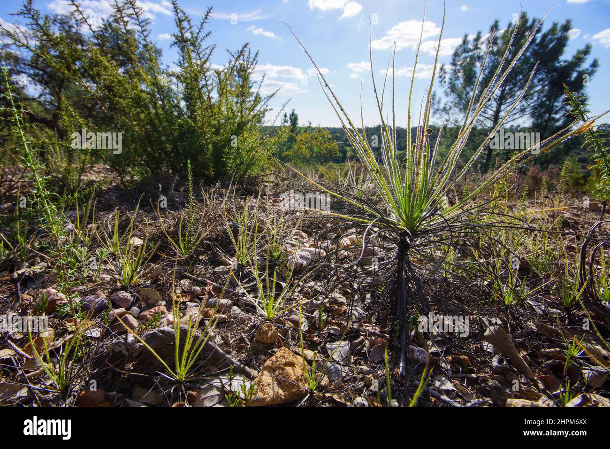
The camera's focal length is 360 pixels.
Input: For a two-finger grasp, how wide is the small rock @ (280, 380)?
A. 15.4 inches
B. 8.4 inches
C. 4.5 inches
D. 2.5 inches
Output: D
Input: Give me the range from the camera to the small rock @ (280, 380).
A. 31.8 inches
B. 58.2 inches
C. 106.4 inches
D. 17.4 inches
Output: D
